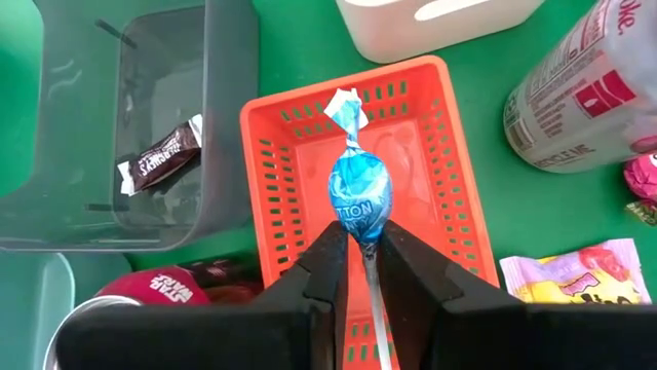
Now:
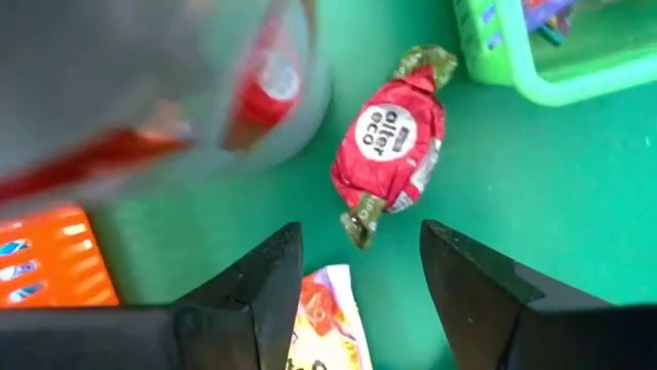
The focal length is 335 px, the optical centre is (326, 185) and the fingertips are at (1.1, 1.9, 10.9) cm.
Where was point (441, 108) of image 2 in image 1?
out of view
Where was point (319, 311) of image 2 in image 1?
[614, 266]
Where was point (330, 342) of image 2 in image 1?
[628, 288]
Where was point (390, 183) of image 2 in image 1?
out of view
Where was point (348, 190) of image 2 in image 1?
[646, 186]
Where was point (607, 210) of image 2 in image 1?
out of view
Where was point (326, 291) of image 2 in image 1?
[616, 254]
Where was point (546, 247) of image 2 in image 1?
out of view
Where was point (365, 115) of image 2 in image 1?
out of view
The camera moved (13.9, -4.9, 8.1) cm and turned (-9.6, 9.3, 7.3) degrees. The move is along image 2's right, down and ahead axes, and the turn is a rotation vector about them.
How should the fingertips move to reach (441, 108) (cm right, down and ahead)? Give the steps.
In image 1: out of view, so can't triangulate
Depth by eye ≈ 11.5 cm
Right of the camera = (x − centre x) × depth ÷ focal length = (441 − 326) × 11.5 ÷ 335 = 3.9 cm
Down from the camera = (y − centre y) × depth ÷ focal length = (108 − 185) × 11.5 ÷ 335 = -2.6 cm
From the fingertips = (right, down, depth) − fingertips = (3.9, -2.6, 11.5) − (1.1, 1.9, 10.9) = (2.8, -4.5, 0.6) cm
Between the fingers? no
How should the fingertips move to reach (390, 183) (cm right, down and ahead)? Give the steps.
In image 1: out of view, so can't triangulate
Depth by eye ≈ 11.3 cm
Right of the camera = (x − centre x) × depth ÷ focal length = (390 − 326) × 11.3 ÷ 335 = 2.2 cm
Down from the camera = (y − centre y) × depth ÷ focal length = (183 − 185) × 11.3 ÷ 335 = -0.1 cm
From the fingertips = (right, down, depth) − fingertips = (2.2, -0.1, 11.3) − (1.1, 1.9, 10.9) = (1.1, -2.0, 0.4) cm
Between the fingers? maybe
